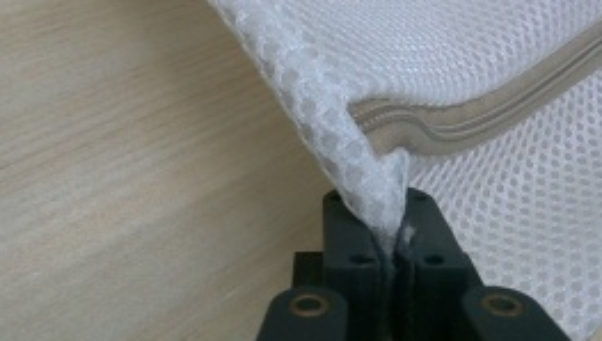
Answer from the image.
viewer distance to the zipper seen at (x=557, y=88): 17.0 cm
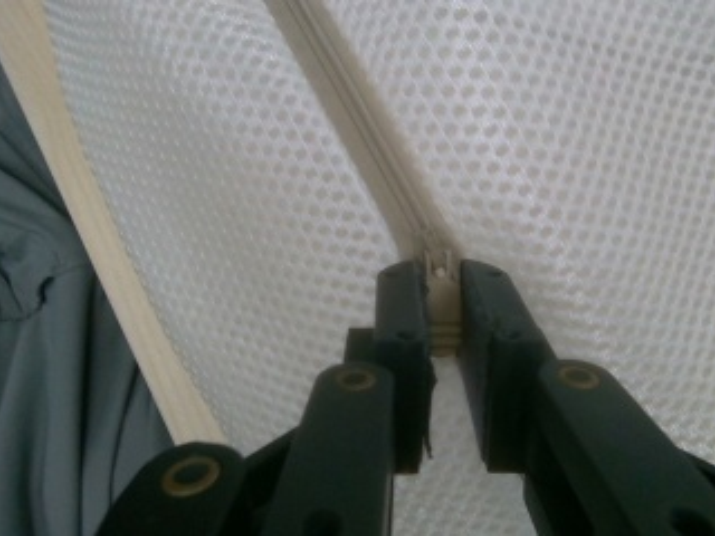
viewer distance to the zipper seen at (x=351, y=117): 10.3 cm
